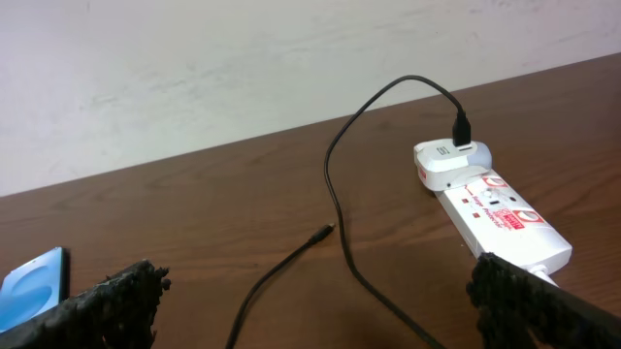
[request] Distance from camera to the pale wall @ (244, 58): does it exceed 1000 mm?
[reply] nope
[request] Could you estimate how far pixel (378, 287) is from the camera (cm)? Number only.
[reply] 28.0
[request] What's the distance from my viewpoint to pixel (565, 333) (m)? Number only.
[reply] 0.063
